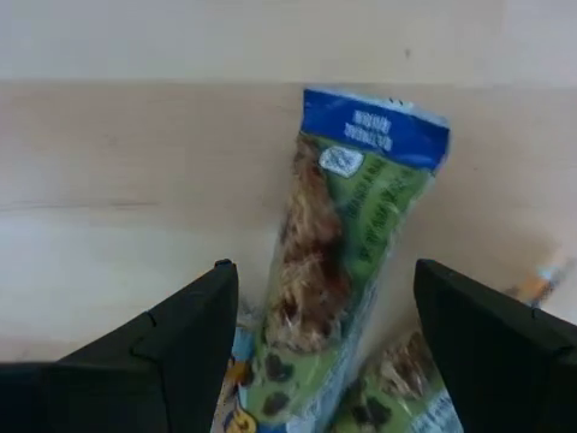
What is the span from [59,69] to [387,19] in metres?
0.090

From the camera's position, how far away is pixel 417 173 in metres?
0.086

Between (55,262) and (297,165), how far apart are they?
8.9 centimetres

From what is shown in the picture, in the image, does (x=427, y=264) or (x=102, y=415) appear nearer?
(x=102, y=415)

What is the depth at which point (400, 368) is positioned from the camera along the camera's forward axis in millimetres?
122

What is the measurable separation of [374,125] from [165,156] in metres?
0.061

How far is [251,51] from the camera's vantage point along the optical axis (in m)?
0.103

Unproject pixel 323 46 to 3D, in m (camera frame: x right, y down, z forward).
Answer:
(0.009, -0.044, 0.101)

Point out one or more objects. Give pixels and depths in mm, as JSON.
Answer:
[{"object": "green bar", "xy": [337, 241], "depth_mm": 94}]

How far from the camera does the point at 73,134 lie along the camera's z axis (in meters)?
0.116

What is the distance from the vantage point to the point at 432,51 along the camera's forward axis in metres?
0.099

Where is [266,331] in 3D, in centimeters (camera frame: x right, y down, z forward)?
(-0.6, 3.1, 10.5)

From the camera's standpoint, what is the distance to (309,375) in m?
0.105

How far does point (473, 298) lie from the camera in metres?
0.080

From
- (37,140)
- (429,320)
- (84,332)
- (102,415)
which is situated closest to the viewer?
(102,415)

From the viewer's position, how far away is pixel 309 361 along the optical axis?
0.339 feet

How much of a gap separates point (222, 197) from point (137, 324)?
0.179 feet

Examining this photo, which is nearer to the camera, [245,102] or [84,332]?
[245,102]
